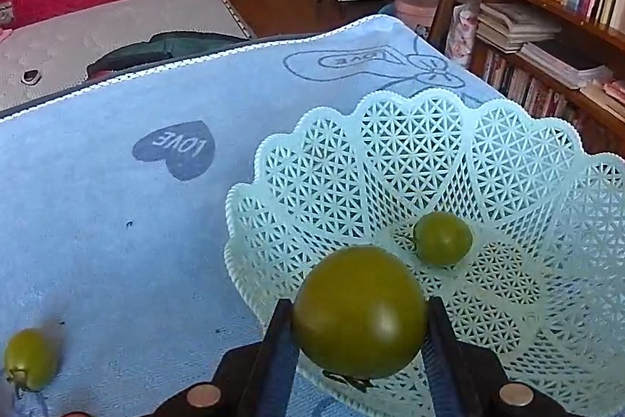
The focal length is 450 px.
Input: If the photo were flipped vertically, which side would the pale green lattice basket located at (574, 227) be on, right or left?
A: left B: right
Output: B
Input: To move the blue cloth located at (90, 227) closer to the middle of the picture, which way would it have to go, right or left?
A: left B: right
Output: B
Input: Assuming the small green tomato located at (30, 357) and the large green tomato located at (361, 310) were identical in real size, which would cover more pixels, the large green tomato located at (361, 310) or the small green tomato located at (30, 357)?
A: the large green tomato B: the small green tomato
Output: A
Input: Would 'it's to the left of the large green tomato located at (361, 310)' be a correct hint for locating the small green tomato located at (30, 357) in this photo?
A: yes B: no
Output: A
